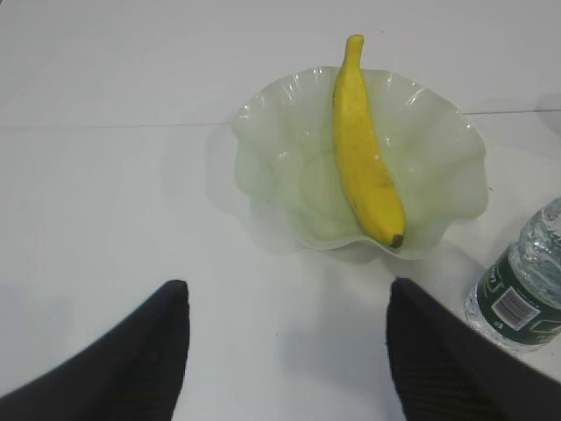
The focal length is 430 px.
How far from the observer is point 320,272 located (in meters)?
0.35

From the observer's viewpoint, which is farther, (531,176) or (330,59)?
(330,59)

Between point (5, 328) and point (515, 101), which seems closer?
point (5, 328)

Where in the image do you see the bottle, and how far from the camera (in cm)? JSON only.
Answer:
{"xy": [526, 285], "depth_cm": 25.6}

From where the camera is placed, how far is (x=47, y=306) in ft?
1.07

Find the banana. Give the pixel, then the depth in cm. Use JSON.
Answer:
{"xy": [363, 158], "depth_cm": 38.5}

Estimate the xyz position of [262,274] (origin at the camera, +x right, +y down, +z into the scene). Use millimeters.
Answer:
(-15, 64, 349)

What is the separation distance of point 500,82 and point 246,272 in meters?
0.39

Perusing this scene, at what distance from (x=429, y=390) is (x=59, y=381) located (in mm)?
71

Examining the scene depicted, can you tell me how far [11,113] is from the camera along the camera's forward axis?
0.45 metres

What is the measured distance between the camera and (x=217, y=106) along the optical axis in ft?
1.55

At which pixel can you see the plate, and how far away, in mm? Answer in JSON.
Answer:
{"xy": [438, 174], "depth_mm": 392}

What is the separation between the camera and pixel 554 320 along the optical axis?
259mm

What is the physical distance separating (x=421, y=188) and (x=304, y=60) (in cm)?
23.0

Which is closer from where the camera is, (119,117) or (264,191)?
(264,191)

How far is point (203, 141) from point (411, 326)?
368 mm

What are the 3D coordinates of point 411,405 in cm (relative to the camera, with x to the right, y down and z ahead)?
(3.0, 4.9, 10.2)

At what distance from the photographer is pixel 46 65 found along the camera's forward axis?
0.50m

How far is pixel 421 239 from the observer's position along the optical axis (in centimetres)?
33.1

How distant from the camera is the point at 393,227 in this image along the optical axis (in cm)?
32.5
